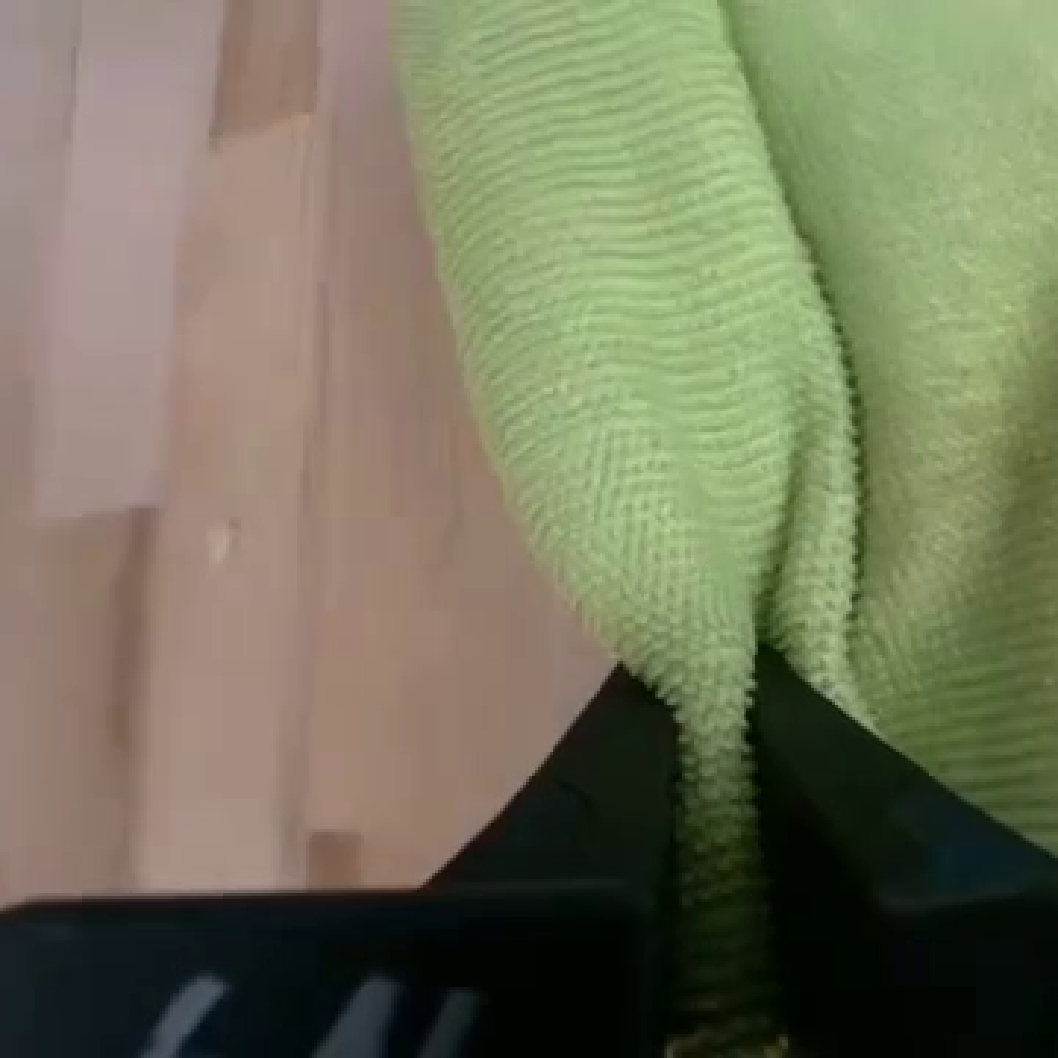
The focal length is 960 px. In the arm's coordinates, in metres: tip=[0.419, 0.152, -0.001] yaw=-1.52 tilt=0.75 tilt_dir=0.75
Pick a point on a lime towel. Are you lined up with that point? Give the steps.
Lime towel: at (762, 601)
Going straight down, the gripper lands at: (724, 695)
Error right in the picture ≈ 0.008 m
Error up in the picture ≈ 0.011 m
Picture right, in the arm's axes = (cos(yaw), sin(yaw)) = (cos(-1.52), sin(-1.52)) = (0.051, -0.999)
Picture up, in the arm's axes = (-sin(yaw), cos(yaw)) = (0.999, 0.051)
Move = error right × picture right + error up × picture up = 0.008 × (0.051, -0.999) + 0.011 × (0.999, 0.051) = (0.011, -0.007) m
Goal = tip + move = (0.419, 0.152) + (0.011, -0.007) = (0.430, 0.145) m
Distance to move = √(0.011² + (-0.007)²) = 0.013 m
Lined up (within 0.02 m)? 0.013 < 0.02, so yes
